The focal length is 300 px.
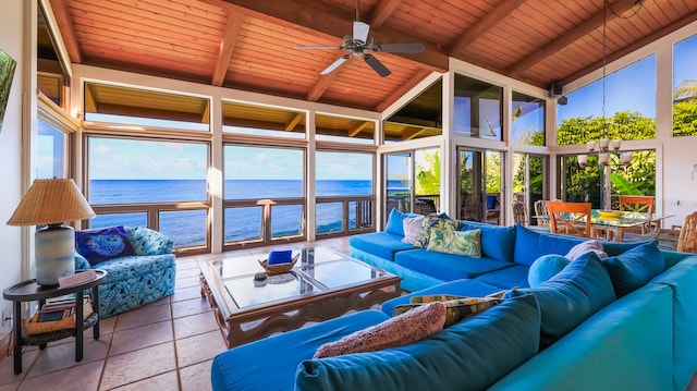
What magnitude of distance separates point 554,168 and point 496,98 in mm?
2726

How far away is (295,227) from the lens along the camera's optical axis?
6.61 m

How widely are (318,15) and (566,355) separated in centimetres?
456

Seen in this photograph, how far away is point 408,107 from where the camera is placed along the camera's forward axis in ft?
21.9

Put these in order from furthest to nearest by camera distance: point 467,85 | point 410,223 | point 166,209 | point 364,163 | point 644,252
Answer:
point 364,163
point 467,85
point 166,209
point 410,223
point 644,252

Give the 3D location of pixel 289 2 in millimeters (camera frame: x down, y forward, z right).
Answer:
(-2538, 3963, -782)

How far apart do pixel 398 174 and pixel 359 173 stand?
3.07 feet

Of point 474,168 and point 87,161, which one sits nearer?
point 87,161

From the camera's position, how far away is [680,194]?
19.1 ft

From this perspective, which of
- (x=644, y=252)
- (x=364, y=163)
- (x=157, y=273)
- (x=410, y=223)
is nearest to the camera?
(x=644, y=252)

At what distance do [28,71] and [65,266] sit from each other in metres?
1.72

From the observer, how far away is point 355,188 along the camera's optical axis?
7324 millimetres

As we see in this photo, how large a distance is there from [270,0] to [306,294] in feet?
11.9

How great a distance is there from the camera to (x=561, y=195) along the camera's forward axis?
776 centimetres

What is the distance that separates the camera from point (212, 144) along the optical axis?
5.35m

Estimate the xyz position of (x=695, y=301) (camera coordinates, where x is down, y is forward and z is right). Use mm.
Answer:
(600, 1710, 1971)

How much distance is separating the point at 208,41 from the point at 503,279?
16.3 feet

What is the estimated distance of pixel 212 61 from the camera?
496cm

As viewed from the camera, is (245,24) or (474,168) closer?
(245,24)

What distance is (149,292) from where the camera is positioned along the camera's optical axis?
10.4 ft

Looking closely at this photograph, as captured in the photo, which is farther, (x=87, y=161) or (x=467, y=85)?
(x=467, y=85)

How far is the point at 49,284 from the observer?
2.15 meters

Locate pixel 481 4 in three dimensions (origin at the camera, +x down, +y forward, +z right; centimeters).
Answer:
(-299, 472, 209)
